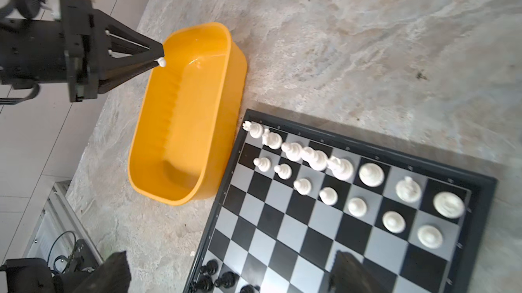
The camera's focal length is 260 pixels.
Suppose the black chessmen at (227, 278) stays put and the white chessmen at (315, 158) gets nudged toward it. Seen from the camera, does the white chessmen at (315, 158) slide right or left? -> left
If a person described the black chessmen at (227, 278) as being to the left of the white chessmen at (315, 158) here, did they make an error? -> no
